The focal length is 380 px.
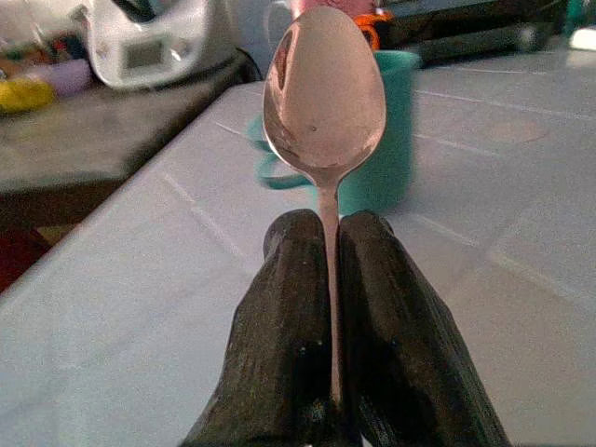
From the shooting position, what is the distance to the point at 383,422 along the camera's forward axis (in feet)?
0.20

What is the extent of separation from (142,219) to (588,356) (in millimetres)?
286

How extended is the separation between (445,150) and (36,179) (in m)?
0.48

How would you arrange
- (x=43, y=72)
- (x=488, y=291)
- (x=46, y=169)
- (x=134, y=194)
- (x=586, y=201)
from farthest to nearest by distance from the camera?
(x=43, y=72)
(x=46, y=169)
(x=134, y=194)
(x=586, y=201)
(x=488, y=291)

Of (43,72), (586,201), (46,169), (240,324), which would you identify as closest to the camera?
(240,324)

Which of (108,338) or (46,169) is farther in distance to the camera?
(46,169)

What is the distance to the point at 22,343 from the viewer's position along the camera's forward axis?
19.9cm

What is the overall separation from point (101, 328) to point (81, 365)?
2.3cm

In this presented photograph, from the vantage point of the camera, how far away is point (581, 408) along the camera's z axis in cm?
12.6

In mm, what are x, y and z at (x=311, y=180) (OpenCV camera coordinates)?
(5, -13, 123)

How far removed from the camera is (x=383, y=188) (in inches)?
9.06

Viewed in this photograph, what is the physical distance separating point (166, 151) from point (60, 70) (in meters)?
0.71

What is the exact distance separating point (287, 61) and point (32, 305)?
0.21 meters

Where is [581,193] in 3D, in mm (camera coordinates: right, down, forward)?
(175, -16, 229)

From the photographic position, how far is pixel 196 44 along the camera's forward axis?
74.4 cm

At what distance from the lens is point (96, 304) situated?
0.708 ft

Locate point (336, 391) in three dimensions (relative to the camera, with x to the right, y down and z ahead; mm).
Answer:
(8, 32, 70)

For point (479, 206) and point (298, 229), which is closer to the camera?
point (298, 229)

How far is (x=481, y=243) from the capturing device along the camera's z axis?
7.97 inches

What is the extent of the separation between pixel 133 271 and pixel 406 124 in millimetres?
188

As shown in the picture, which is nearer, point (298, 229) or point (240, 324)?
point (240, 324)

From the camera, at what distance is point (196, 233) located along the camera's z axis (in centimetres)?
26.4

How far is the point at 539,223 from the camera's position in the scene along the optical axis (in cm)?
21.0
